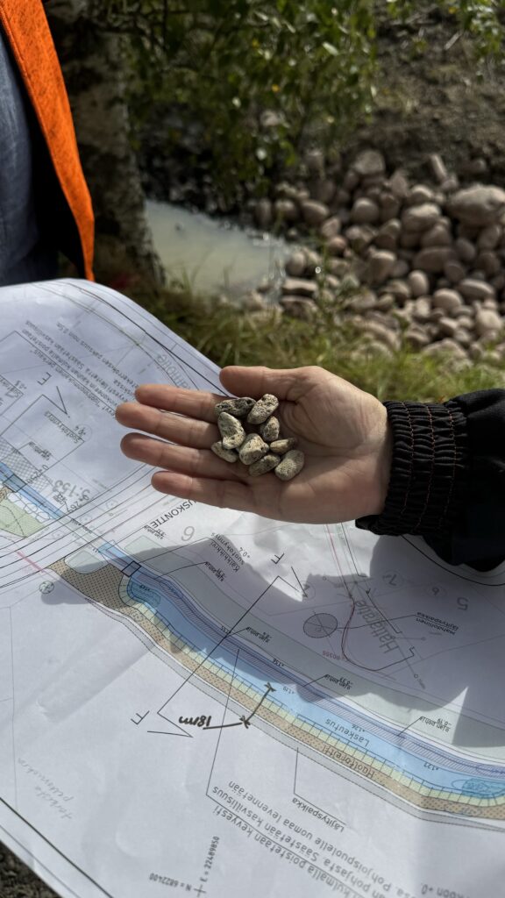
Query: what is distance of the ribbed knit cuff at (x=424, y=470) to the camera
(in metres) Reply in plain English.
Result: Depth: 0.686 metres.
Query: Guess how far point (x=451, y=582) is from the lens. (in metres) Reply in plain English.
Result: Maybe 0.685 metres.
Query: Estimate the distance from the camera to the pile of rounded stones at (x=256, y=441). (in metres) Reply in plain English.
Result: Depth: 0.688 metres.
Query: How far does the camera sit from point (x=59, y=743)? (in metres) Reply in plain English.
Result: 0.590 metres.
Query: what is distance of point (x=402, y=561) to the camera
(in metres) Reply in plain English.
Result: The camera is 0.696 metres from point (x=402, y=561).
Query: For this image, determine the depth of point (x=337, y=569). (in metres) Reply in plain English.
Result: I'd say 0.688 metres.
